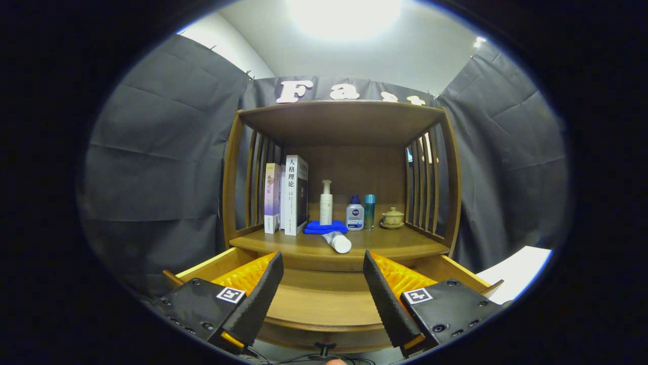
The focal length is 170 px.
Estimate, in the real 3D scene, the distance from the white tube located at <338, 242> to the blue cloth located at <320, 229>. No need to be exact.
The distance from the white tube located at <338, 242> to the blue cloth located at <320, 229> is 172 millimeters.
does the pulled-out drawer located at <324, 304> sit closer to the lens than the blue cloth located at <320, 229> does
yes
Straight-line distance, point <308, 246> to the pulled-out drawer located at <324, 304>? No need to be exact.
The actual distance between point <308, 246> and the pulled-out drawer located at <324, 304> is close to 168 millimeters.
